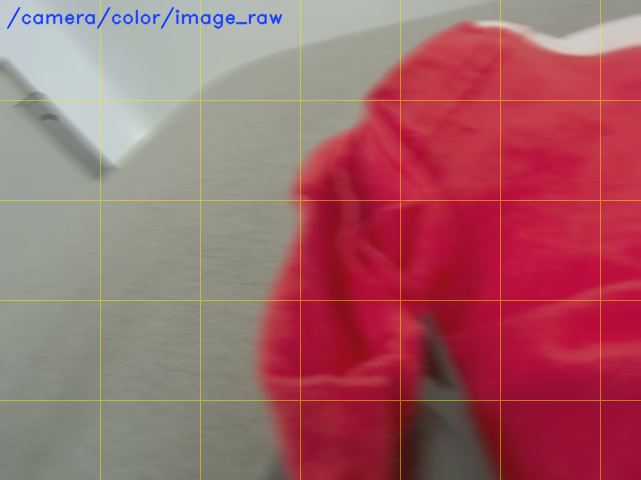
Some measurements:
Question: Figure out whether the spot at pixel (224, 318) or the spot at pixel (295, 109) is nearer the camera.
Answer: The spot at pixel (224, 318).

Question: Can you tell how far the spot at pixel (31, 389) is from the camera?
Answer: About 301 mm.

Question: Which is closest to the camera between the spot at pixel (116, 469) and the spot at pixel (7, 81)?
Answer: The spot at pixel (116, 469).

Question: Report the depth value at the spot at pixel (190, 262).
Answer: About 295 mm.

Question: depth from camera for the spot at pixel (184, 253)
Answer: About 304 mm.

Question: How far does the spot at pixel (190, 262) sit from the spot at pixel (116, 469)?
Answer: About 118 mm.

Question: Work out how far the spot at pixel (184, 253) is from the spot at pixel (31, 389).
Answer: About 115 mm.

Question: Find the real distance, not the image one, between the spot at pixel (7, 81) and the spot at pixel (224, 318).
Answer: About 869 mm.

